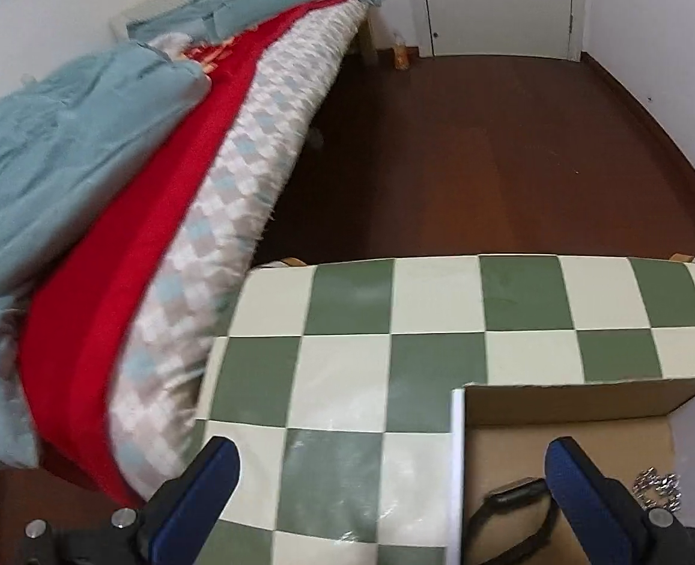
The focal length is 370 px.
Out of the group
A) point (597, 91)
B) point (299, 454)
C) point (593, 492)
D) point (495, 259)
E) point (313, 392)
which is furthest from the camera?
point (597, 91)

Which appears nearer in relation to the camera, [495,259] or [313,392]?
[313,392]

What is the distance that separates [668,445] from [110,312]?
0.53 metres

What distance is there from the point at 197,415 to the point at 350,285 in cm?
18.2

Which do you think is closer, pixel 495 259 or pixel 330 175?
pixel 495 259

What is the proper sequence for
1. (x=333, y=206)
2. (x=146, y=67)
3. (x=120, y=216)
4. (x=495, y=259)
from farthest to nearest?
(x=333, y=206) > (x=146, y=67) > (x=120, y=216) > (x=495, y=259)

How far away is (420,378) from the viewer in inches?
10.48

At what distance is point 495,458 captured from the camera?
213 millimetres

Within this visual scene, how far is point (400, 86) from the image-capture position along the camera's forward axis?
158.5 cm

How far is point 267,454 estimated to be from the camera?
25.8cm

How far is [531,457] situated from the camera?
8.14 inches

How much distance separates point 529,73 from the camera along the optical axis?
150.8 cm

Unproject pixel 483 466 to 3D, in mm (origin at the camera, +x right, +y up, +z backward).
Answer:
(90, -122, -213)

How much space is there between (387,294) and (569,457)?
0.24 meters

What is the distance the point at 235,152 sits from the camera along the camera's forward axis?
531mm

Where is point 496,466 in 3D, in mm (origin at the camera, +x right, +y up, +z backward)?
(99, -122, -210)

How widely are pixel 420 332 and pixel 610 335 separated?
6.34 inches

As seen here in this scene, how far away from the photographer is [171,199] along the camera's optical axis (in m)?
0.45

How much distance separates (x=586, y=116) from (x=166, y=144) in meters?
1.51

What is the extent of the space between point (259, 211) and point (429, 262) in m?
0.27

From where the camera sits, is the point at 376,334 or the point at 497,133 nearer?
the point at 376,334

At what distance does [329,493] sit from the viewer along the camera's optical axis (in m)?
0.23

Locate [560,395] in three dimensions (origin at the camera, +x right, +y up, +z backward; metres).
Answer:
(0.121, -0.062, -0.177)
